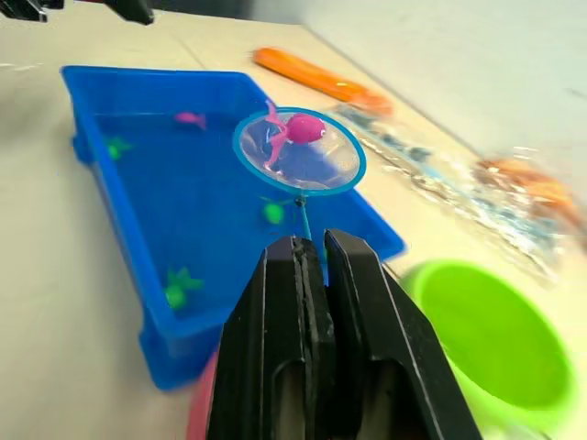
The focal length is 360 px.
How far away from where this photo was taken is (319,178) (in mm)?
181

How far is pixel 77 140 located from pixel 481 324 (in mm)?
368

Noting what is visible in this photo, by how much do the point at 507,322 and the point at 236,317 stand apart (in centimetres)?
23.8

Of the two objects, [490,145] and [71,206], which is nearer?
[71,206]

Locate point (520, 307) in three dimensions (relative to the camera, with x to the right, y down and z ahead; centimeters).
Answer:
(14.9, 5.9, 23.4)

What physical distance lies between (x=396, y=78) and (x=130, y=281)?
65.2 cm

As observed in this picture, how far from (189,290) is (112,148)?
0.175 metres

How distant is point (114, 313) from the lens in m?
0.237

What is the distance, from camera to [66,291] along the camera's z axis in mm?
237

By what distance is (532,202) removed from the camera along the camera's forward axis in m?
0.518

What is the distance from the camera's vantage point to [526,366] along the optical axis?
0.227m

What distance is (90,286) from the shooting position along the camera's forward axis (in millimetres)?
244

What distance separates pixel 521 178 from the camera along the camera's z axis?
1.775ft

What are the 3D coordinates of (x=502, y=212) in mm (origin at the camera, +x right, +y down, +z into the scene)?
(279, -7, 479)

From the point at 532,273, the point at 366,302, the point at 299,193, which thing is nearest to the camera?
the point at 366,302

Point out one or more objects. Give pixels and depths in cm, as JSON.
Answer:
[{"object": "pink fish", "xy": [296, 130], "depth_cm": 19.9}]

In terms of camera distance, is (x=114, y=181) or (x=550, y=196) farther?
(x=550, y=196)

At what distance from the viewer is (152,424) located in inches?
7.77
